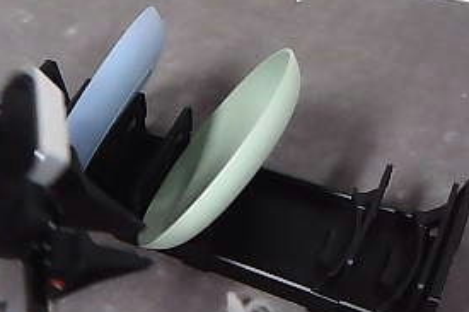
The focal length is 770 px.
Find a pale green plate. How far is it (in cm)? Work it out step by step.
Location: (196, 205)
Endpoints: (147, 247), (298, 66)
Apparent span = √((298 - 147)² + (247 - 66)²) = 236 px
Real span ≈ 17.0 cm
Depth = focal length × real span / apparent span = 770 × 17.0 / 236 = 55.5 cm
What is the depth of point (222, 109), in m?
0.65
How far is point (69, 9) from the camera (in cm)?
90.3
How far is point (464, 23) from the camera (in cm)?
81.0
